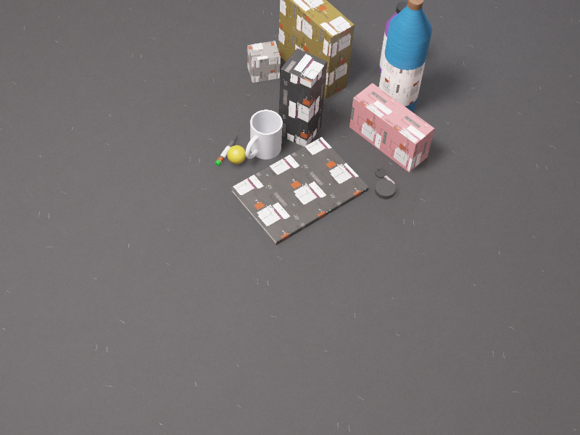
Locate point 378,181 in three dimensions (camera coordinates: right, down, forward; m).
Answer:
(0.186, -0.075, 2.036)

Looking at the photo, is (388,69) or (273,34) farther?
(273,34)

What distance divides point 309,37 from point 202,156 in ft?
1.130

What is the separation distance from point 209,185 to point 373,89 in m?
0.403

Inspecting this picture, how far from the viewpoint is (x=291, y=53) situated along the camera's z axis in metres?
2.191

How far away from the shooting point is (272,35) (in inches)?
89.79

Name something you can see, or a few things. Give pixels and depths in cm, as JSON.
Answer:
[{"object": "bottle", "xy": [406, 54], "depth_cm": 198.5}, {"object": "mug", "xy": [264, 135], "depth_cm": 200.6}]

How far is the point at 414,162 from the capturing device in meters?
2.048

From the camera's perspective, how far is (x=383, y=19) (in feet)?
7.623

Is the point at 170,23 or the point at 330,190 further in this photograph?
the point at 170,23

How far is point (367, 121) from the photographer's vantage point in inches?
81.27

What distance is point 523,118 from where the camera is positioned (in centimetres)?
216.4

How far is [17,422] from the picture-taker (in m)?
1.723

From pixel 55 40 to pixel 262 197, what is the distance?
2.147 ft

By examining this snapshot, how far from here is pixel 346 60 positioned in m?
2.115

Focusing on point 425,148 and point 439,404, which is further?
point 425,148

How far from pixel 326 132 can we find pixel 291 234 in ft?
0.934

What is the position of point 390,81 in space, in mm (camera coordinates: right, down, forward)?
(213, -289, 2066)
